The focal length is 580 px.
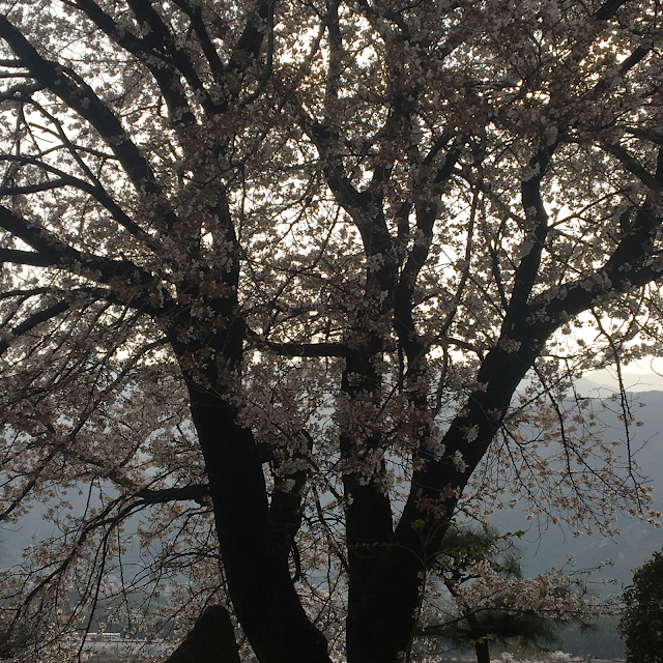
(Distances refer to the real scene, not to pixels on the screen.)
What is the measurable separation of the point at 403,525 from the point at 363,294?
1.99 metres

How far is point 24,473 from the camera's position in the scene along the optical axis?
18.6ft

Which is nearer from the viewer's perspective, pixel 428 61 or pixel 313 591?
pixel 428 61

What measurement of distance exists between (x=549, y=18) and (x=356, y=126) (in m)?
1.90

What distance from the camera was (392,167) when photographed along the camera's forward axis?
4957 millimetres

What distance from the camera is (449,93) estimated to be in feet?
12.4

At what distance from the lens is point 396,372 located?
19.2 feet

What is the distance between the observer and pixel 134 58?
262 inches

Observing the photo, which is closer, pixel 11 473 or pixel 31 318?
pixel 31 318

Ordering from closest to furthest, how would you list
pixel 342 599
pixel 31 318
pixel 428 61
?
pixel 428 61 → pixel 31 318 → pixel 342 599

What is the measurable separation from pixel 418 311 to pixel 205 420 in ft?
10.7

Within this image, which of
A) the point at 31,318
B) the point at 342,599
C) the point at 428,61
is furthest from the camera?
the point at 342,599

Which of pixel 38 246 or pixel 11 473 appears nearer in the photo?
pixel 38 246

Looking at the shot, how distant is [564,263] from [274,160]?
269 centimetres

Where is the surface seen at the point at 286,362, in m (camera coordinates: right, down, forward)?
(-0.42, 0.28, 5.36)

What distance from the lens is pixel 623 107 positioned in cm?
432

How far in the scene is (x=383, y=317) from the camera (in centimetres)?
477

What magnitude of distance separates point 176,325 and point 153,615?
5.93 meters

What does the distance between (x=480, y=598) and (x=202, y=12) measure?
8301 millimetres

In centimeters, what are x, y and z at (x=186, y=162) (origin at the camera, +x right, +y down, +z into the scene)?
(-116, -136, 462)

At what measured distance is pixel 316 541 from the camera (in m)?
6.16

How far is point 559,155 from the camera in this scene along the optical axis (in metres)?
6.44

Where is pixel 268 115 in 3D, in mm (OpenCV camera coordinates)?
(-501, -1728, 4621)
